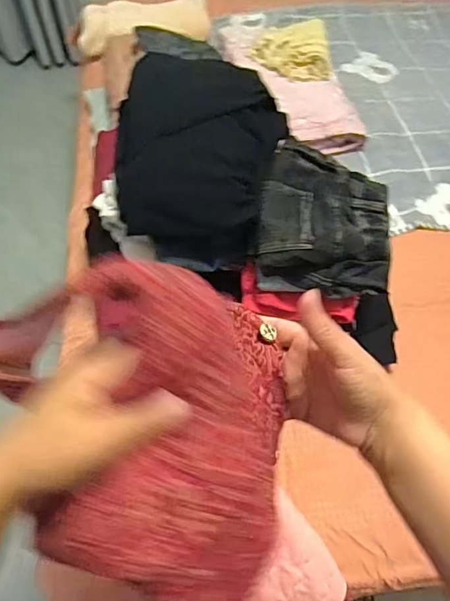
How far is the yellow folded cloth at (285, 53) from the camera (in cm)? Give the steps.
Edges: (249, 50), (329, 50)
Actual size ~ 21.8 cm
Size in the image = 329 - 249 = 80 px
Focal length ~ 450 px
Depth = focal length * actual size / size in the image = 450 * 21.8 / 80 = 122.6 cm
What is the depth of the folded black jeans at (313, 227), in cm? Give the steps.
Edges: (292, 138), (292, 292)
Actual size ~ 25.9 cm
Size in the image = 292 - 138 = 154 px
Depth = focal length * actual size / size in the image = 450 * 25.9 / 154 = 75.7 cm
